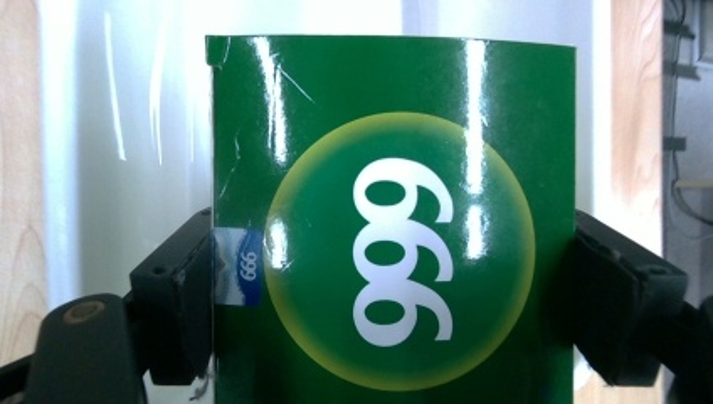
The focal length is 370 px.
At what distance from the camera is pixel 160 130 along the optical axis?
0.689 feet

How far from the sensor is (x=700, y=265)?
125.0cm

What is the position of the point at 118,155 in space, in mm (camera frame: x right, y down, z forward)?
(-133, -26, 204)

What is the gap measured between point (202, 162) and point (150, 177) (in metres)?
0.030

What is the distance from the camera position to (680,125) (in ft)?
3.999

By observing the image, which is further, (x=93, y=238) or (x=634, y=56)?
(x=634, y=56)

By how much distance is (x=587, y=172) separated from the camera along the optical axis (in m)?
0.301

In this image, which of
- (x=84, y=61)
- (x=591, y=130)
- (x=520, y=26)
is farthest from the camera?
(x=591, y=130)

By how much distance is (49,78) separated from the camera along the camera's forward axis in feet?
0.637

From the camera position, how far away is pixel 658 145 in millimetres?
323

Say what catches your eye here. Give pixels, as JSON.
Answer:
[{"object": "glossy green box", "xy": [396, 221]}]

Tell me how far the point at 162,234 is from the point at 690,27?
171.0 cm

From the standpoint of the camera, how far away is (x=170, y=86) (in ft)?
0.692

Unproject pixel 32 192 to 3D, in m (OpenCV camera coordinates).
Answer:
(-0.172, -0.005, 0.193)

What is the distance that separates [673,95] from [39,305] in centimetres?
164.4

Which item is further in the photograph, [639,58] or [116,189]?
[639,58]

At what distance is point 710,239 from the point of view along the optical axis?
49.71 inches

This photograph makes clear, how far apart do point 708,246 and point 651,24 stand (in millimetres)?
1385
